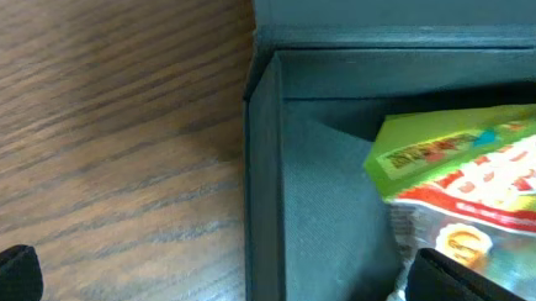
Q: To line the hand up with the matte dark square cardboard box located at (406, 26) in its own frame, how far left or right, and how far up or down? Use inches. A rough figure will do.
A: Right: 2 inches / up: 2 inches
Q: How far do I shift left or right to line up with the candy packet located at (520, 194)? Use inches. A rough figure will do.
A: Right: 5 inches
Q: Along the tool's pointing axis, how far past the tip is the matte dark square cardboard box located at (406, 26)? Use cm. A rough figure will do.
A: 4 centimetres
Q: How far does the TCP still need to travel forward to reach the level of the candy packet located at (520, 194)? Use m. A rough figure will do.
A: 0.06 metres
